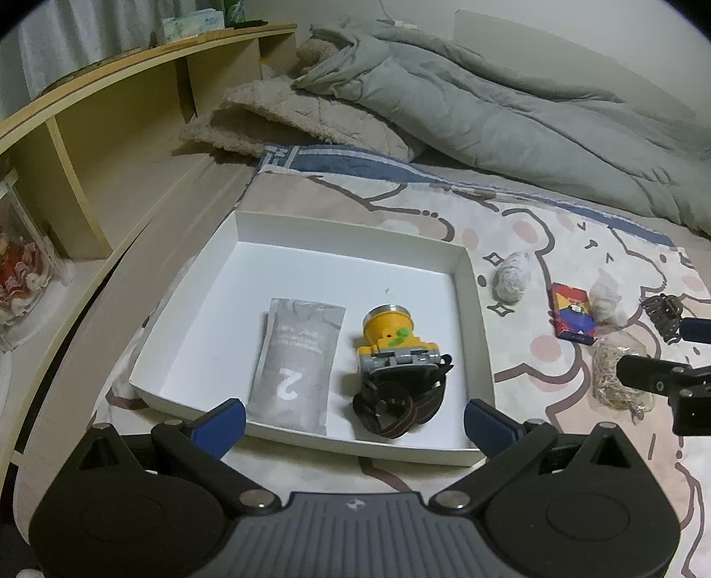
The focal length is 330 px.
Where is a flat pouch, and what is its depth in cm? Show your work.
Location: (295, 362)
Opposite edges: (258, 358), (331, 370)
Size in pixels = √((331 - 258)² + (370 - 358)²) = 74 px
Real size ≈ 6.9 cm
Distance = focal length · real size / size in pixels = 330 · 6.9 / 74 = 30.8 cm
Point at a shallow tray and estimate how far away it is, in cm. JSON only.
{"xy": [475, 307], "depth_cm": 33.3}
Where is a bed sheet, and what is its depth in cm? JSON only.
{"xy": [533, 231], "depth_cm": 43.8}
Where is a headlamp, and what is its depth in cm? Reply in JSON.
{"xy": [393, 342], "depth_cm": 27.9}
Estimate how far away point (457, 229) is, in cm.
44.3
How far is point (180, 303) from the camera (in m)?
0.315
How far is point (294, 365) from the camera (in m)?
0.292
